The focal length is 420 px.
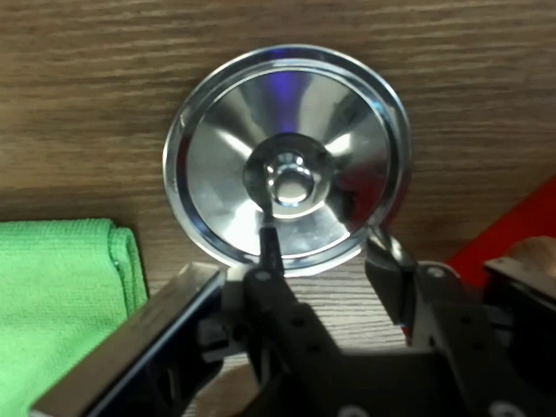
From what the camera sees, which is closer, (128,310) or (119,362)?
(119,362)

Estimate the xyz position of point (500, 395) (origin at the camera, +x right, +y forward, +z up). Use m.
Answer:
(0.039, 0.076, -0.033)

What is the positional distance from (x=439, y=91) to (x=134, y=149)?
0.12 m

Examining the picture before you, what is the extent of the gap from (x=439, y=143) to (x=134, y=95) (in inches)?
4.69

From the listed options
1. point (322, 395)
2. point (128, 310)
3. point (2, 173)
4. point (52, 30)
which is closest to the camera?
point (322, 395)

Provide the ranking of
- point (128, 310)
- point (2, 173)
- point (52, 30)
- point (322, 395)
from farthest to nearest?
1. point (128, 310)
2. point (2, 173)
3. point (52, 30)
4. point (322, 395)

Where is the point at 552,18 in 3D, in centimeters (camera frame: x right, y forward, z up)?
(9.5, 15.3, 6.6)

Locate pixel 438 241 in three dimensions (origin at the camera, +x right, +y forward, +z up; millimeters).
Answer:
(71, 192, -15)

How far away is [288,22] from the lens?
0.15 m

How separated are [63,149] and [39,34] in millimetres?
42

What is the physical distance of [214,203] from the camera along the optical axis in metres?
0.17

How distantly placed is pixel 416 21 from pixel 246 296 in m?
0.11

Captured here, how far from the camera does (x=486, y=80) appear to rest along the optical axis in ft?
0.53

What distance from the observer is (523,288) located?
115 mm

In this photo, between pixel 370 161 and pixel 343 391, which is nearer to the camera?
pixel 343 391

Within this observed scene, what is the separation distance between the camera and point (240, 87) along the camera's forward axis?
15.4cm

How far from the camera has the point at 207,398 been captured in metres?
0.10

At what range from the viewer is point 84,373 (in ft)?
0.27

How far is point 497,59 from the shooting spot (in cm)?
15.8

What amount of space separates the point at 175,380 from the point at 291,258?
0.322 ft

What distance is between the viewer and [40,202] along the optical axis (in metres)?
0.17

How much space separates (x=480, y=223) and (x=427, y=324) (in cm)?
10.2

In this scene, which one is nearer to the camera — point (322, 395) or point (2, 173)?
point (322, 395)
